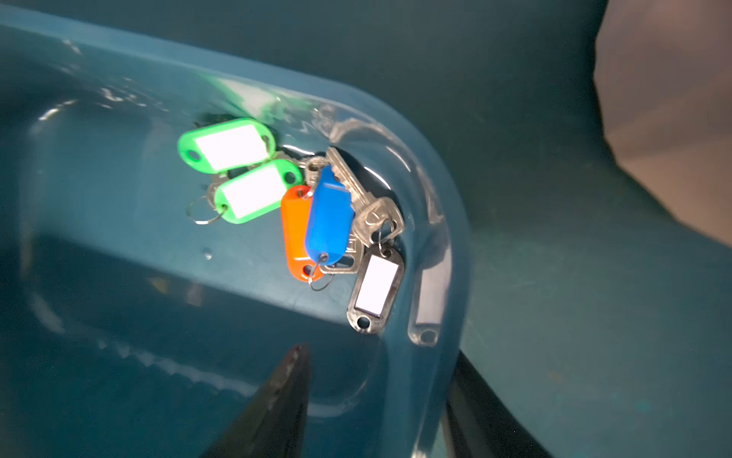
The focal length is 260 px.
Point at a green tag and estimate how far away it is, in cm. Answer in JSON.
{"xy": [222, 147], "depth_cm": 12.4}
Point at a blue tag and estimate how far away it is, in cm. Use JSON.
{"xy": [331, 212], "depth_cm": 12.7}
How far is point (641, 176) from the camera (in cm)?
10.9
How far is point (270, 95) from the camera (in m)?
0.09
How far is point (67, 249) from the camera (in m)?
0.16
